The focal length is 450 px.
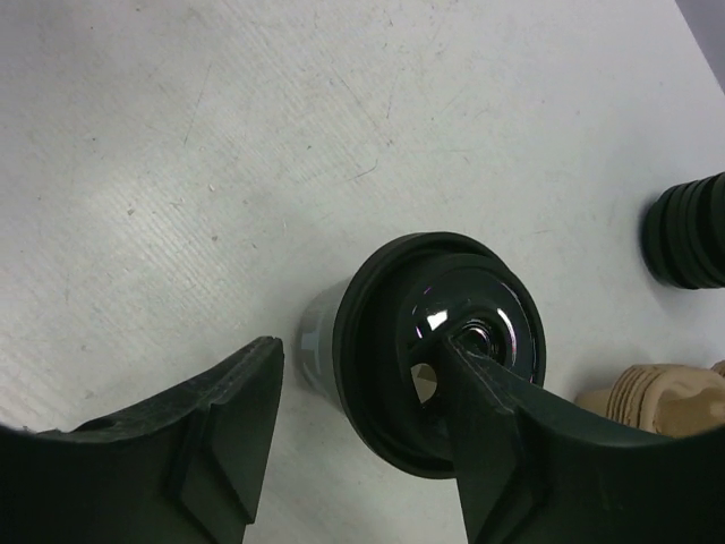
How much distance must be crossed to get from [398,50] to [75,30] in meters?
0.18

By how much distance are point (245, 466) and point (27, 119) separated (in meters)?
0.18

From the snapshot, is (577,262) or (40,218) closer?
(40,218)

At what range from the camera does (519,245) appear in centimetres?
31.4

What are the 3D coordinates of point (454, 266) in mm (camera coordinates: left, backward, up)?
(-32, -150, 1)

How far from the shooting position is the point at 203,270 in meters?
0.22

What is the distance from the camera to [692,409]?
30.1 cm

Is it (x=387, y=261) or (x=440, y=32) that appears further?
(x=440, y=32)

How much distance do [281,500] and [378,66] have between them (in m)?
0.25

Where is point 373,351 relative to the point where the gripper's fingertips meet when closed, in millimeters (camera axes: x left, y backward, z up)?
(-7, 5, -7)

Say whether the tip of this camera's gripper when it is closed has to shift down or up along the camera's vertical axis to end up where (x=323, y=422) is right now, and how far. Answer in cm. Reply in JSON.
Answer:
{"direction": "down", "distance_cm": 6.1}

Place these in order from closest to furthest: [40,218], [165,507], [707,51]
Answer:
[165,507]
[40,218]
[707,51]

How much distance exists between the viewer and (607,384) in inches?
13.38

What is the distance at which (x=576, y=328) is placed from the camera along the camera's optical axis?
1.089 ft

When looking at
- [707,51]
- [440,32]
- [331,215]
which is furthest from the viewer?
[707,51]

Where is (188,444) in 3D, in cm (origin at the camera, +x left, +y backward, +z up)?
(2.8, -7.1, -2.8)

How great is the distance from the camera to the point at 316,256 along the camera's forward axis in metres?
0.24

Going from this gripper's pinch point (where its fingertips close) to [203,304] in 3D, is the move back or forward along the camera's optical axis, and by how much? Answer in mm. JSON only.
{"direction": "forward", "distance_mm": 65}

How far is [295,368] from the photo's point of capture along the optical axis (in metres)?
0.23

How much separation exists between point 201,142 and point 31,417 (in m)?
0.14

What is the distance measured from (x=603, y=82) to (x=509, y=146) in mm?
134

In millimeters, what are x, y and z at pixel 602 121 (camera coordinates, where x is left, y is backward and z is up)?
(-203, -370, 125)

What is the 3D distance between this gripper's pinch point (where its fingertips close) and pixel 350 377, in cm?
1.7

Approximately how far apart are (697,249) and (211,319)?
34.8cm

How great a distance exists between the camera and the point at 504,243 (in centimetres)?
30.8

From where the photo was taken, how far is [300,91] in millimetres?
250
